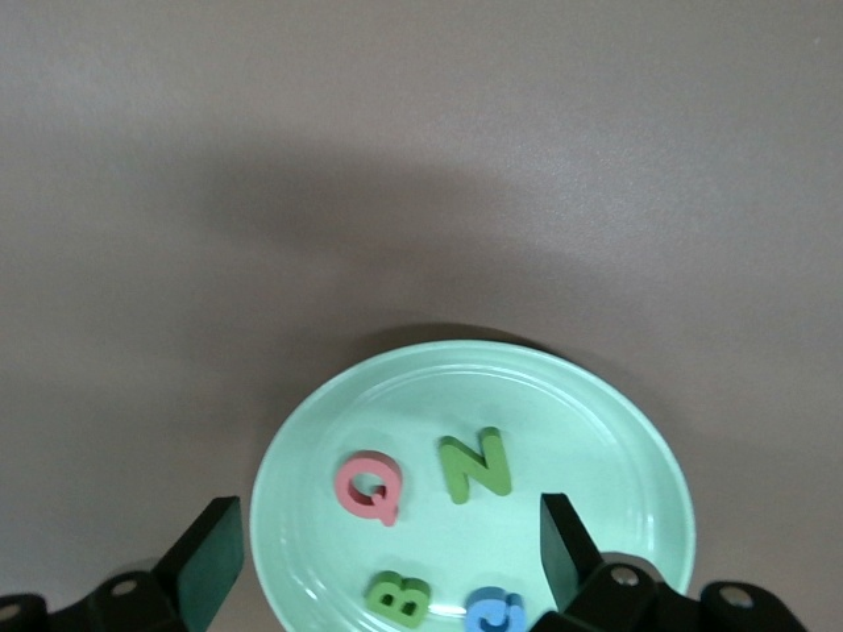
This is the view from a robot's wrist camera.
For the pink q-like letter at pixel (x=378, y=506), give the up-or-down offset from the gripper's boresight in the wrist image. Give it in centimeters.
=> Down 4.0 cm.
how far do the fingers have to go forward to get to the pink q-like letter at pixel (x=378, y=506)
Give it in centimeters.
=> 7.6 cm.
Given the gripper's current pointing direction, how far ahead of the fingertips is the plate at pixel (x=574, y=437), in centimeters?
=> 6.6 cm.
What is the remaining forward travel for the fingers to reach the green letter at pixel (x=461, y=461), in centimeters?
=> 6.9 cm.
Hey, is the hand aimed at the green letter at pixel (x=461, y=461) to within about 5.1 cm?
=> Yep.
How much lateral travel brings the tool tip in line with the pink q-like letter at pixel (x=378, y=506), in centimeters?
=> Left 1.1 cm.
hmm, the plate... left of my hand or right?
=> Right.
